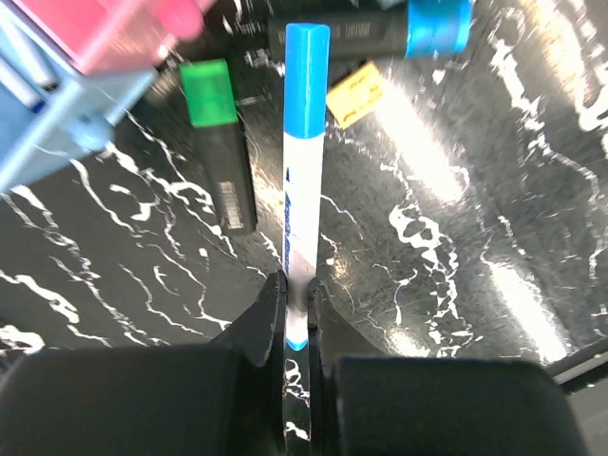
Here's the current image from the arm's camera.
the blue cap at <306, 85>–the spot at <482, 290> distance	23.5 cm
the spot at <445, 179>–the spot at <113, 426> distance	24.2 cm
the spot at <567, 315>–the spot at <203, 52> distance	32.4 cm
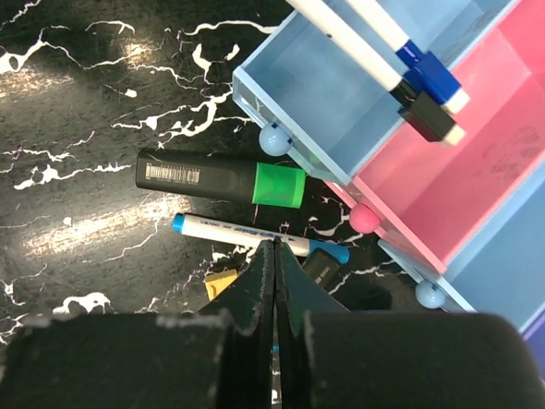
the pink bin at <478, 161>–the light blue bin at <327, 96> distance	10.8 cm
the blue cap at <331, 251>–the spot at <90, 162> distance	16.8 cm
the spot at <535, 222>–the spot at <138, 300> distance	29.0 cm
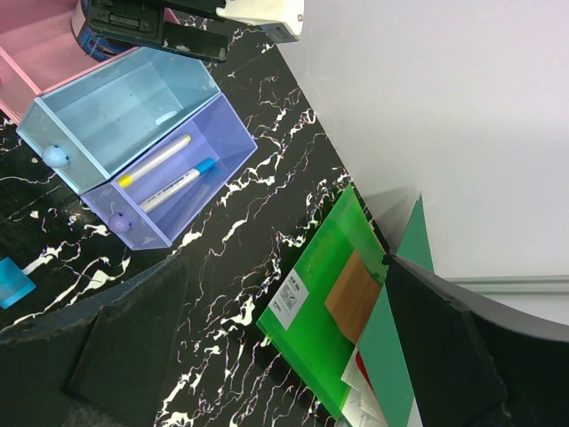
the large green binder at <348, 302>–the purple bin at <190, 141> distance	37.0 cm
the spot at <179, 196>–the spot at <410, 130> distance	38.0 cm
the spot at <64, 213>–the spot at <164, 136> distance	11.6 cm
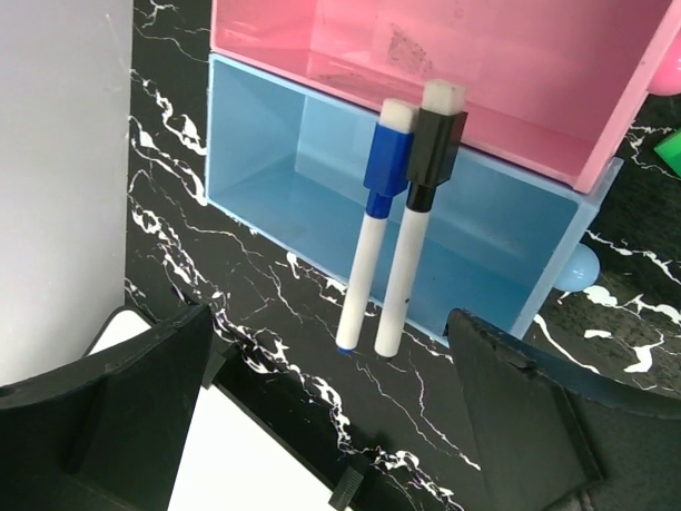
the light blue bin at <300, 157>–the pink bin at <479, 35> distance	12.2 cm
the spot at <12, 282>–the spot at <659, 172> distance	45.2 cm
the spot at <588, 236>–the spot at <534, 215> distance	2.5 cm
